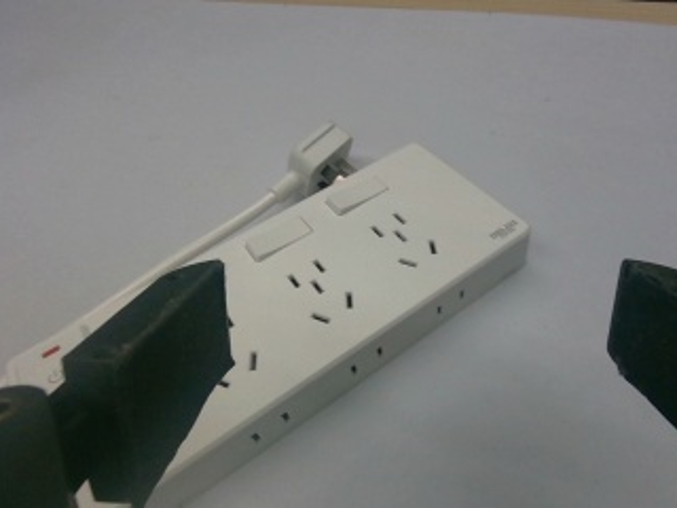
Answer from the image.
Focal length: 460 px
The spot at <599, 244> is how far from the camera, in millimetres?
216 mm.
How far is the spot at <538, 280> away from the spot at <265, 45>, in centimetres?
32.1 cm.
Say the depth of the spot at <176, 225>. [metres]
0.273 m.
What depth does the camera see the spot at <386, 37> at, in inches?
15.3 in.
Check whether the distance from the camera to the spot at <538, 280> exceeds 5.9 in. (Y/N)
Y.
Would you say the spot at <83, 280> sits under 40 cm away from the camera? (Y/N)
Y.
